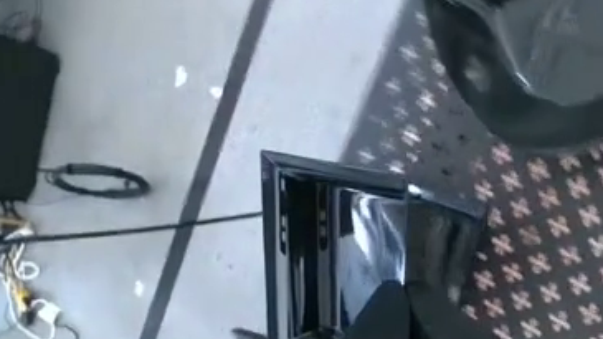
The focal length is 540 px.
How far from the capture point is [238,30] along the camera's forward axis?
5.337ft

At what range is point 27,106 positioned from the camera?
2.09m

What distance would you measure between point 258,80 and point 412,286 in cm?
149.9

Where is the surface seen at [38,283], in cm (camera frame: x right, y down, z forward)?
(-101.1, 44.7, 215.1)

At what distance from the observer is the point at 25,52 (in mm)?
2074

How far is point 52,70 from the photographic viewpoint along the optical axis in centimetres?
213.2

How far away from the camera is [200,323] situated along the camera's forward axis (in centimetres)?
163.4

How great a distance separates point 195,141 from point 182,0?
449 mm

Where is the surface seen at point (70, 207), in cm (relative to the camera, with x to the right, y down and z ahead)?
(-84.0, 14.5, 205.0)

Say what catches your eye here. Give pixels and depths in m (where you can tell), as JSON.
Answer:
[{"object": "wavy-rim plate", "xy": [579, 14], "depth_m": 0.185}, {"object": "small square black plate", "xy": [334, 252]}]

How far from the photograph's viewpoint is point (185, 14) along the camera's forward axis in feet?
5.77

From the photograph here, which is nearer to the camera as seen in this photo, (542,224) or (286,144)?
(542,224)

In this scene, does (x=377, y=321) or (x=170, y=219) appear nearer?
(x=377, y=321)

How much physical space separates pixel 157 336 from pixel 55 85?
1.04m

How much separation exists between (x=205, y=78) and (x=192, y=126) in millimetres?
151

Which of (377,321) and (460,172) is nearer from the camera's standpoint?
(377,321)

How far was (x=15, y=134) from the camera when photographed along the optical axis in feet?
6.84

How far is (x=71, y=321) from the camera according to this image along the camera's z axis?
2015 millimetres
